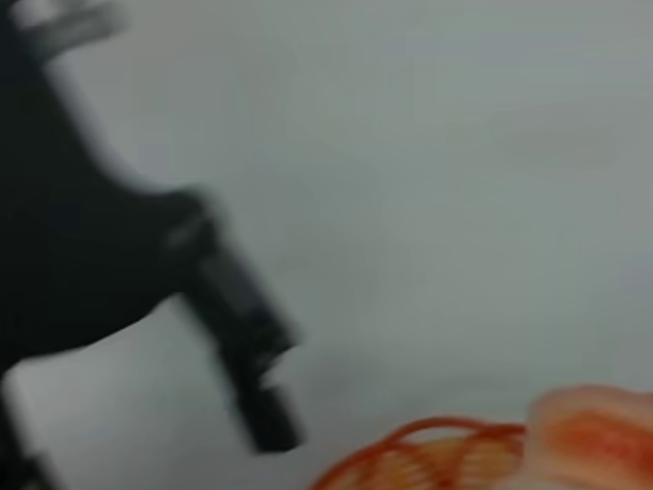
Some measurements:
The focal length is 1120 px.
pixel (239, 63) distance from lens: 0.505 m
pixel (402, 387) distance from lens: 0.396 m
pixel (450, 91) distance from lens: 0.490 m
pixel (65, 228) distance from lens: 0.245 m
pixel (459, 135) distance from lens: 0.473 m
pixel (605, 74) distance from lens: 0.492 m
